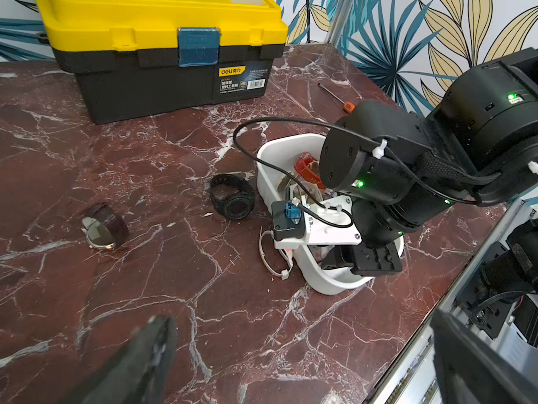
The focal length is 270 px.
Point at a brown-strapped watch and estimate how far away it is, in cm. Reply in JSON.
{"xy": [103, 225], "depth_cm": 28.8}
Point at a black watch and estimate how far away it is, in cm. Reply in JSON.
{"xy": [232, 201], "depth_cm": 37.9}
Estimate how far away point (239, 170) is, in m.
0.47
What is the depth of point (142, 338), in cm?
7.9
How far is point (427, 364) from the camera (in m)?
0.36
